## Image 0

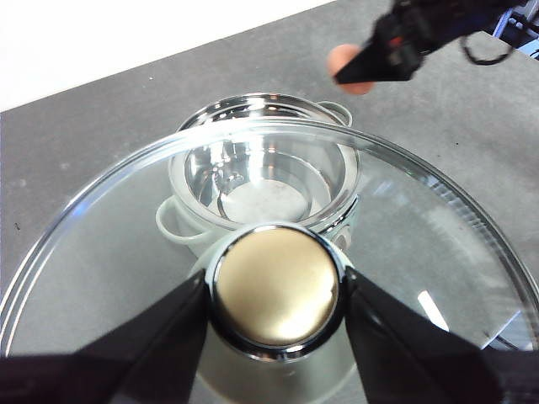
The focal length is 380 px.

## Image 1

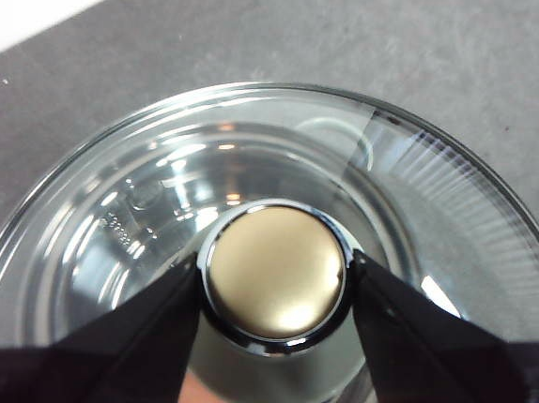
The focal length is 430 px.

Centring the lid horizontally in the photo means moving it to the right.
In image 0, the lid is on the right.
